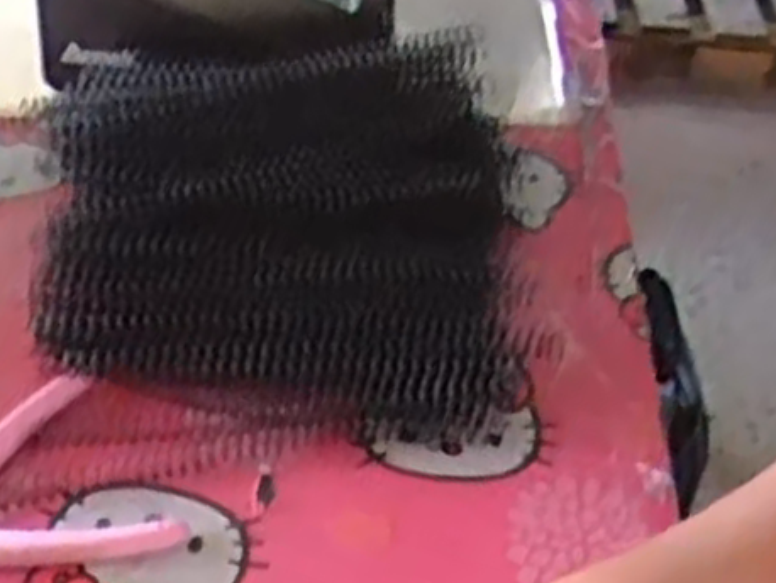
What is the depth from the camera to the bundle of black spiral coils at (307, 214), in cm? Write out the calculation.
Edges: (34, 286), (505, 286)
Real size across the view ~ 22.9 cm
Size in pixels = 505 - 34 = 471 px
Focal length ~ 1230 px
Depth = focal length * real size / size in pixels = 1230 * 22.9 / 471 = 59.8 cm
